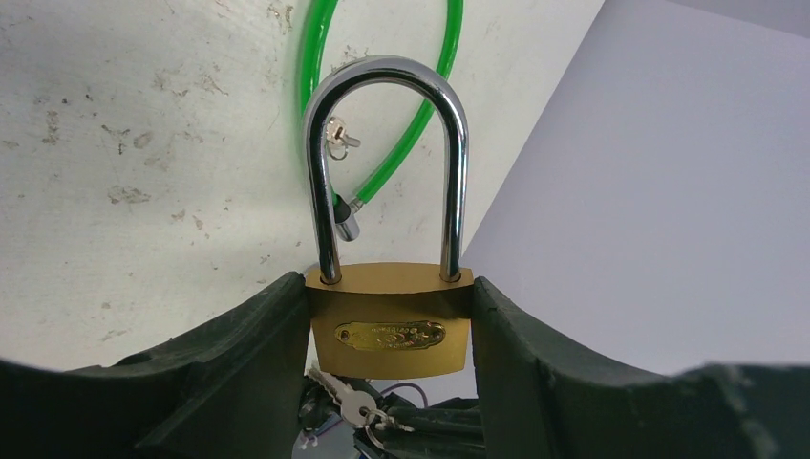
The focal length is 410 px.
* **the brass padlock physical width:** 47 mm
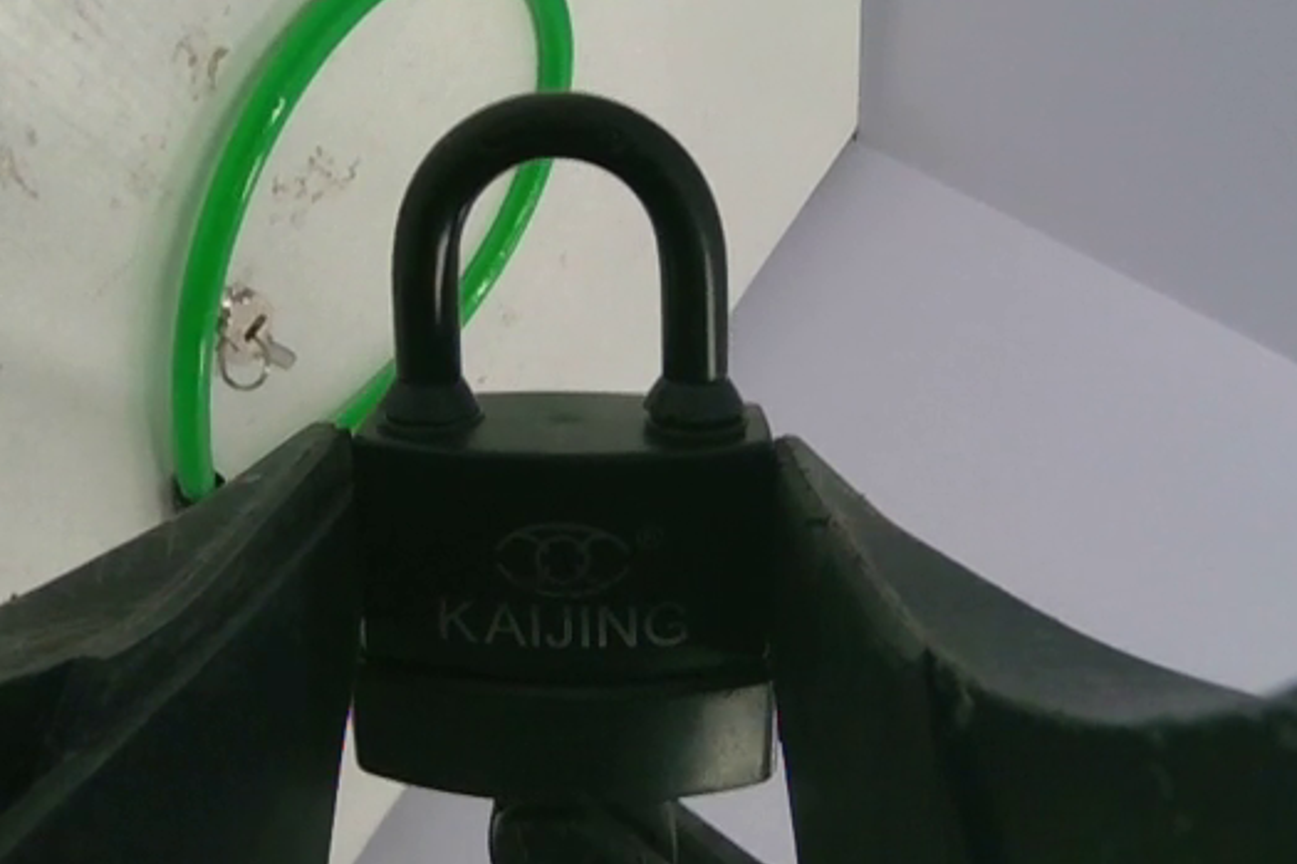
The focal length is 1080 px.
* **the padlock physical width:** 51 mm
